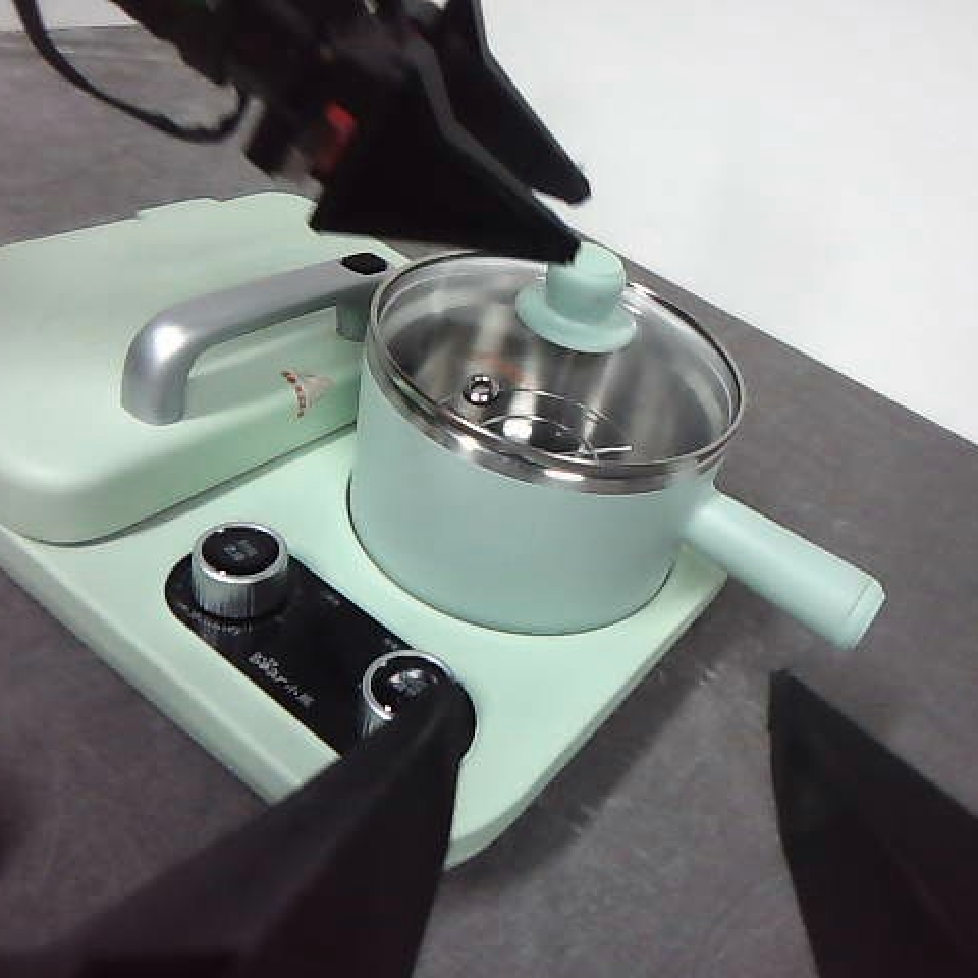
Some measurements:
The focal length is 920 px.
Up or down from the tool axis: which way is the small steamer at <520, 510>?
It's down in the gripper's frame.
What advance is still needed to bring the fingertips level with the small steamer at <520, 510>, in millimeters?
Around 202 millimeters forward.
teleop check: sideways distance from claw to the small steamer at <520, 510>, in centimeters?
3.4 centimeters left, roughly.
